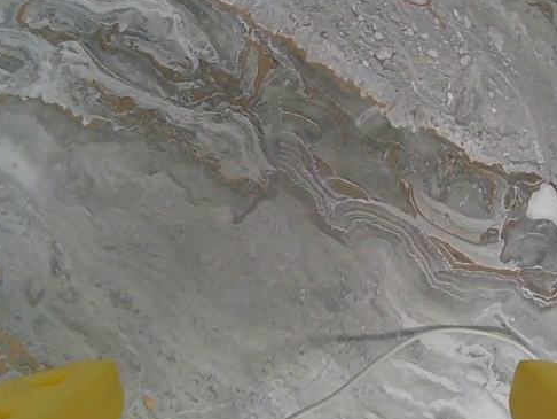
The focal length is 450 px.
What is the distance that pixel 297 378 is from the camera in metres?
0.152

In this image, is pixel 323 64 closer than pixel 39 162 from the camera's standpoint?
No

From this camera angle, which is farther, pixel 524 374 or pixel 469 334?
pixel 469 334

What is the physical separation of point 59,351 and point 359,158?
0.116 meters

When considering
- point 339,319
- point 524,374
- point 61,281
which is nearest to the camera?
point 524,374

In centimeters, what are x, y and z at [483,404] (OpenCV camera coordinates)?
(8.0, 7.7, 16.9)

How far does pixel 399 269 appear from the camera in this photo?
16.5cm

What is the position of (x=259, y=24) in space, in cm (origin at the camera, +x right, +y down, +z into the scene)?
(-0.6, -6.5, 16.1)

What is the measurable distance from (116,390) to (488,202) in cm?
15.2

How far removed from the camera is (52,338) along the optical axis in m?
0.135

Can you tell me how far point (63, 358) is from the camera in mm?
135

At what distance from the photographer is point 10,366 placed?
0.131 meters

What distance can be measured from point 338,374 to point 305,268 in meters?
0.039

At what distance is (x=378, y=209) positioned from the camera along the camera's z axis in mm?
166

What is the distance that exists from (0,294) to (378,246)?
12.1 cm

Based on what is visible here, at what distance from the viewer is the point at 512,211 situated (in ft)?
0.596

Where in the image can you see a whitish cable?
(385, 356)

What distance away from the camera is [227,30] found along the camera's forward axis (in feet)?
0.517
